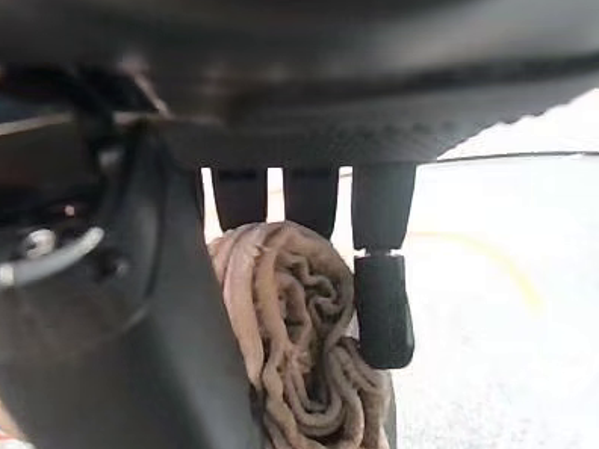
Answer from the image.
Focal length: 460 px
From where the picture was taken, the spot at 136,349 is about 6 centimeters away.
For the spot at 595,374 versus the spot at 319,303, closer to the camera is the spot at 319,303.
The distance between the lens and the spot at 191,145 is 7 centimeters.
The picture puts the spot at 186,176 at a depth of 7 centimeters.
